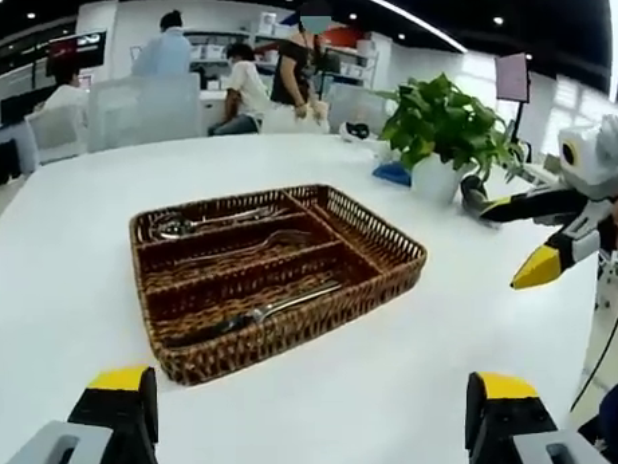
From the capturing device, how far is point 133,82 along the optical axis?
2.538ft

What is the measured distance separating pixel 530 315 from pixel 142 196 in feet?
2.442

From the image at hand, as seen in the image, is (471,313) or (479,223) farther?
(479,223)

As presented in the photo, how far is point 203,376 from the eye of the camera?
21.3cm

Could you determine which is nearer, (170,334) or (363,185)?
(170,334)

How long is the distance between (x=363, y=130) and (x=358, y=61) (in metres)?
4.394

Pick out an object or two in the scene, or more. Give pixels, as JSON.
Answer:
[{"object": "white table", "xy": [44, 305]}]

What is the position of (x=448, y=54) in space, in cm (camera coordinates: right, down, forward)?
(265.3, -342.8, 417.4)

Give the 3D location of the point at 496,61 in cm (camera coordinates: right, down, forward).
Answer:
(142.0, -131.2, 151.1)

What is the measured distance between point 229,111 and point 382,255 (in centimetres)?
221.4

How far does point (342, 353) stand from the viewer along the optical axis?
0.271 metres

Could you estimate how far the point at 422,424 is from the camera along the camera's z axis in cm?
20.1

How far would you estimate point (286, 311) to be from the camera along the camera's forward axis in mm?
305

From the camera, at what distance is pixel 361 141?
1.108 metres

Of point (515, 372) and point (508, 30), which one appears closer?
point (515, 372)

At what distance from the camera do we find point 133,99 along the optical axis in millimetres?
791

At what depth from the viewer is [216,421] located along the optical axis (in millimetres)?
189

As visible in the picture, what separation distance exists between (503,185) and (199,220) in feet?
3.986
